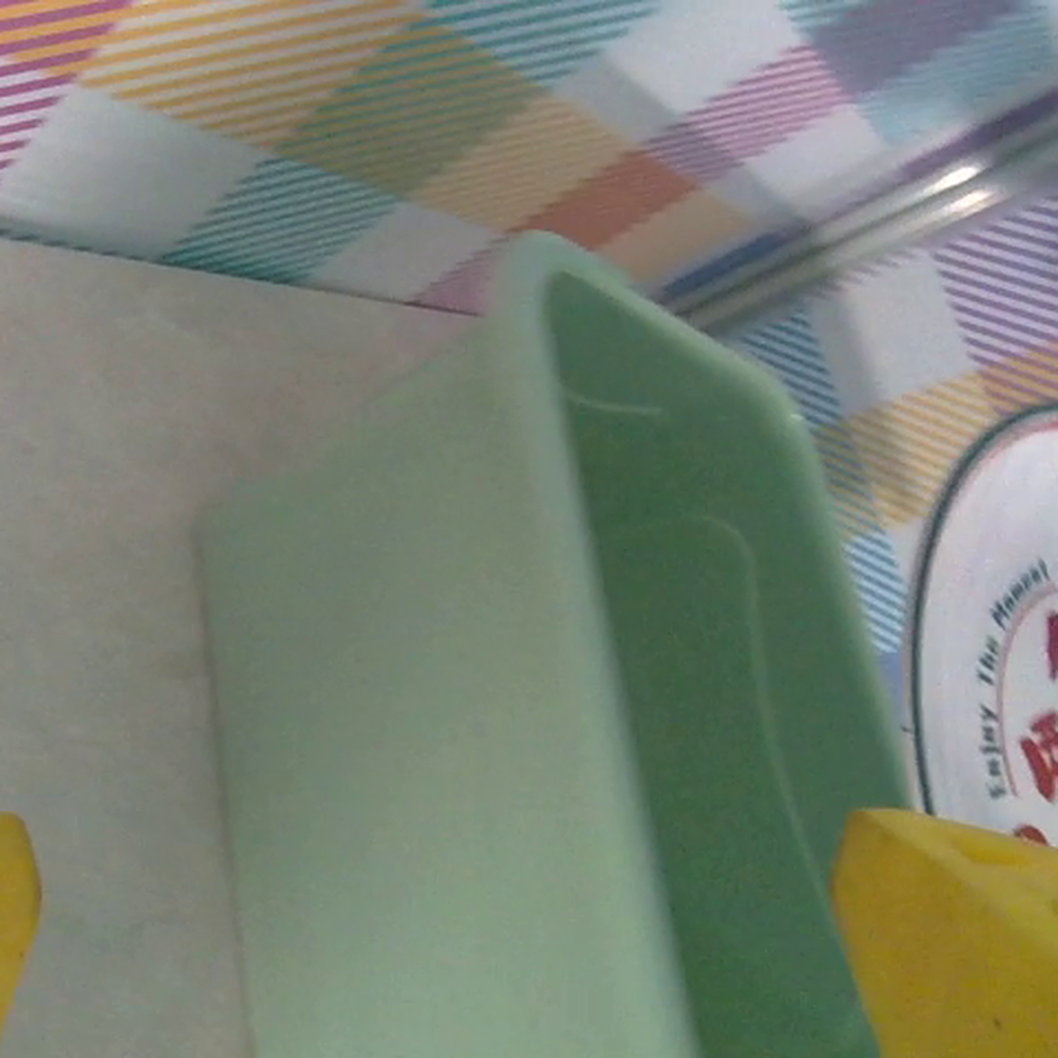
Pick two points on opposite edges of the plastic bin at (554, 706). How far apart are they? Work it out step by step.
Real span ≈ 28.8 cm
Edges: (216, 691), (863, 630)
Span in the image = √((863 − 216)² + (691 − 630)²) = 650 px
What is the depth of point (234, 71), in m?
0.31
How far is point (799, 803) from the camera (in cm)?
40.0
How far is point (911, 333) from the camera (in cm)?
61.1
